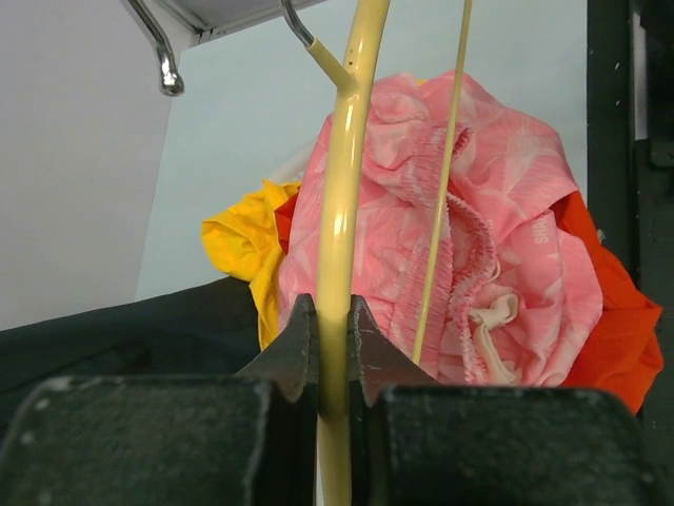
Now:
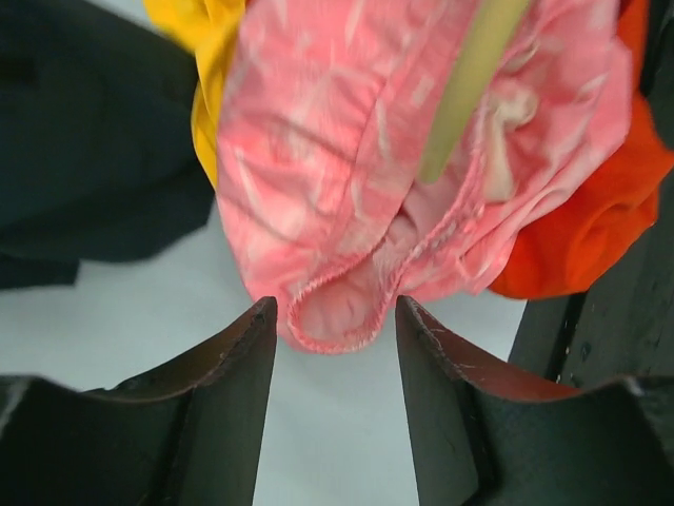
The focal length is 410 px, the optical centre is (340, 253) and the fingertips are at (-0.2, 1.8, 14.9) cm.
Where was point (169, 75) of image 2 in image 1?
[235, 315]
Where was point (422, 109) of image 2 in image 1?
[427, 322]
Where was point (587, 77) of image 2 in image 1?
[546, 283]
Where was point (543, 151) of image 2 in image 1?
[530, 346]
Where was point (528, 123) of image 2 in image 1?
[514, 319]
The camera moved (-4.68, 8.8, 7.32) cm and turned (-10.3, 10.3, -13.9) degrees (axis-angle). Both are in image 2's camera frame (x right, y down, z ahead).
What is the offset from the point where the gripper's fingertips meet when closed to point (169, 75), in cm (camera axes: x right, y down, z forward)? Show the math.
In image 1: (235, 315)
Lens distortion: small
With the camera's turn undone = (235, 315) rotated by (10.3, -10.3, 13.9) degrees = (149, 205)
Shift in y = 205 - 75 = 130 px
Pixels from centre = 205 - 253 = -48 px
Depth = (focal length * move down - pixels from centre * move ahead) / shift = (410 * 8.8 - (-48) * 7.32) / 130 = (3608 - (-351.36)) / 130 = 3959.36 / 130 = 30.5 cm
Right of the camera = (x - centre x) * depth / focal length = (169 - 340) * 30.5 / 410 = -12.7 cm
Down from the camera = (y - centre y) * depth / focal length = (75 - 253) * 30.5 / 410 = -13.2 cm
Offset = (right, down, depth) - fingertips = (-12.7, -13.2, 30.5) - (-0.2, 1.8, 14.9) = (-12.5, -15.0, 15.6) cm
If I closed now, would that point be between the fingertips? no
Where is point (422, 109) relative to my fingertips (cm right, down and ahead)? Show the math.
In image 1: (427, 322)
Lens distortion: small
With the camera's turn undone = (427, 322) rotated by (10.3, -10.3, 13.9) degrees = (342, 257)
Shift in y = 257 - 109 = 148 px
Pixels from centre = 257 - 253 = 4 px
Depth = (focal length * move down - pixels from centre * move ahead) / shift = (410 * 8.8 - 4 * 7.32) / 148 = (3608 - 29.28) / 148 = 3578.72 / 148 = 24.2 cm
Right of the camera = (x - centre x) * depth / focal length = (422 - 340) * 24.2 / 410 = 4.8 cm
Down from the camera = (y - centre y) * depth / focal length = (109 - 253) * 24.2 / 410 = -8.5 cm
Offset = (right, down, depth) - fingertips = (4.8, -8.5, 24.2) - (-0.2, 1.8, 14.9) = (5.0, -10.3, 9.3) cm
If I closed now, would that point be between the fingertips? no
